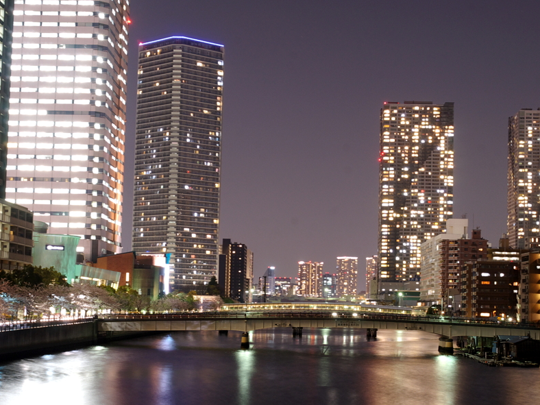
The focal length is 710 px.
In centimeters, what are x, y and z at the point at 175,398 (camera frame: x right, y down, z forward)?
(-905, 1868, 6776)

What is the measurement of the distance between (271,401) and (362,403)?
868cm

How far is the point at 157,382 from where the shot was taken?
3049 inches

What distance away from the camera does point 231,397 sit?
68614mm

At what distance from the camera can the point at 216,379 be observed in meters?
79.7

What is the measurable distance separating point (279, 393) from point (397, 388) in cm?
1357

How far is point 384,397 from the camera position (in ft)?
231

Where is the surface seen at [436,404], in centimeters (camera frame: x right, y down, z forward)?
(1575, 1916, 6728)

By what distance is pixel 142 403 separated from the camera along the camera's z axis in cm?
6502

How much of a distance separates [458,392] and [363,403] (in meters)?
12.9

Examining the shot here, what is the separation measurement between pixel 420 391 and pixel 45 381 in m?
39.1

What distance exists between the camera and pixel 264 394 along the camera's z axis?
70.5 meters

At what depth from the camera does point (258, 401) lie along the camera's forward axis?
66.9 m

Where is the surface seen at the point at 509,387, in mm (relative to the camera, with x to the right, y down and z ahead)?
(26352, 20360, 78106)

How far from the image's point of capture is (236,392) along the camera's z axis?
71.2 meters

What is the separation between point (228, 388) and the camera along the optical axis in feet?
242
